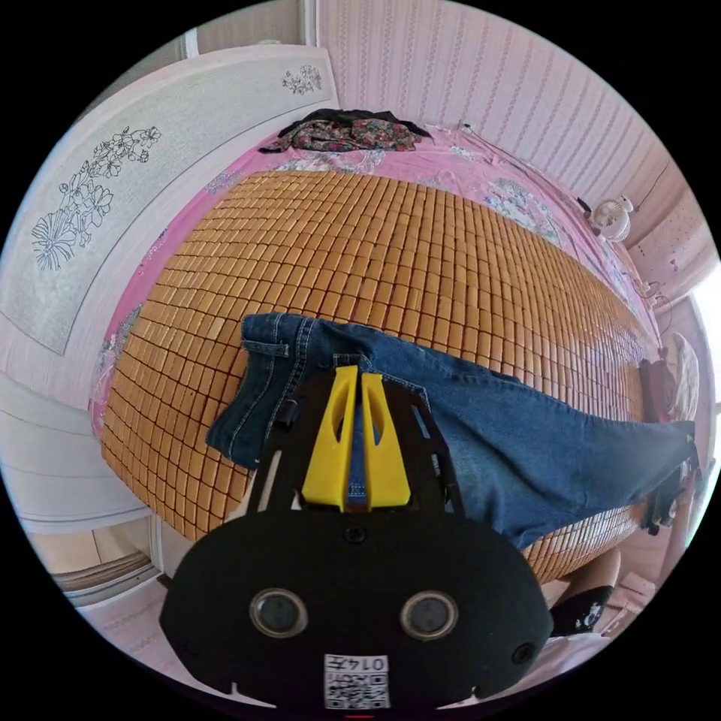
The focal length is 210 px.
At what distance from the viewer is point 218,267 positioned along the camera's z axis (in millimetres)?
352

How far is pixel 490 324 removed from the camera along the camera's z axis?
33.8 cm

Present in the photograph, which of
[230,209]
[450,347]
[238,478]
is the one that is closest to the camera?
[238,478]

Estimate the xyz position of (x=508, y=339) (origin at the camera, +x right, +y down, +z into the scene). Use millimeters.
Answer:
(269, -51, 333)

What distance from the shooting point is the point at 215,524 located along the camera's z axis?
0.221 metres

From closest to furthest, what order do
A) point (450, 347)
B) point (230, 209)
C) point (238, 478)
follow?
point (238, 478), point (450, 347), point (230, 209)

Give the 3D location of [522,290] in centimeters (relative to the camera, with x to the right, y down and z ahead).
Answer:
(35.7, -17.1, 37.4)

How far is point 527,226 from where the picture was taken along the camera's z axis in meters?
0.470

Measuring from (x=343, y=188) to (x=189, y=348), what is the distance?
21.04 inches

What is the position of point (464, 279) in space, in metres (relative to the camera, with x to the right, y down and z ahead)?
(0.200, -0.172, 0.366)

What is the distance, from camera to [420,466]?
0.069 m

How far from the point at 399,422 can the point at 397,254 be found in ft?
1.238

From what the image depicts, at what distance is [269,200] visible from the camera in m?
0.423

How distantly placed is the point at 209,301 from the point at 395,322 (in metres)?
0.348

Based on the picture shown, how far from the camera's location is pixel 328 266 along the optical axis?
356 mm

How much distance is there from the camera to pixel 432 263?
1.213 ft

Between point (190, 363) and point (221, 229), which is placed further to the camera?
point (221, 229)

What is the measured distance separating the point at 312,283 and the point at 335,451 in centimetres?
33.1

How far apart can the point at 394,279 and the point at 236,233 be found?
388 millimetres

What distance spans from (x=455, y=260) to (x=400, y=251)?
0.383 feet

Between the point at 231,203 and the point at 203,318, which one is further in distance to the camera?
the point at 231,203

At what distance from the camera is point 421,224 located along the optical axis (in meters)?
0.408

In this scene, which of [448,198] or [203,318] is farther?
[448,198]
